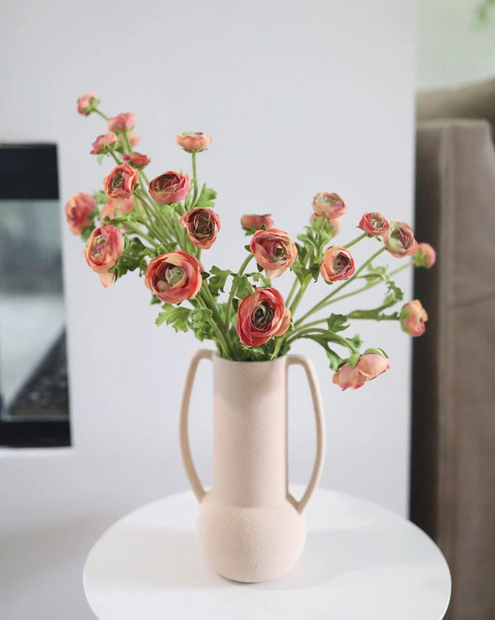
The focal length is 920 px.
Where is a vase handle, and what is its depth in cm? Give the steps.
Position in the image: (319, 428)
Edge pixels: (302, 511), (307, 357)
Size in pixels = sqrt((307 - 302)**2 + (511 - 357)**2) = 154 px
Real size ~ 19.8 cm
Depth = focal length * real size / size in pixels = 920 * 19.8 / 154 = 118.3 cm
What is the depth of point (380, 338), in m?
1.485
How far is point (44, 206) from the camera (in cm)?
149.7
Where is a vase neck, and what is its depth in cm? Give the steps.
Position in the image: (250, 432)
Edge pixels: (250, 362), (250, 504)
Size in pixels = 504 - 362 = 142 px
Real size ~ 17.6 cm
Depth = focal length * real size / size in pixels = 920 * 17.6 / 142 = 114.0 cm
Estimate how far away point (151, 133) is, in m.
1.414
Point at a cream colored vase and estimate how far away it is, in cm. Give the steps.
Position in the image: (251, 469)
Edge pixels: (249, 361), (251, 581)
Size in pixels = sqrt((251 - 249)**2 + (581 - 361)**2) = 220 px
Real size ~ 27.4 cm
Depth = focal length * real size / size in pixels = 920 * 27.4 / 220 = 114.6 cm
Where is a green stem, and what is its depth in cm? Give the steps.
Position in the image: (339, 287)
Edge pixels: (296, 325), (385, 247)
Size in pixels = sqrt((385 - 296)**2 + (325 - 247)**2) = 118 px
Real size ~ 15.5 cm
Depth = focal length * real size / size in pixels = 920 * 15.5 / 118 = 120.8 cm
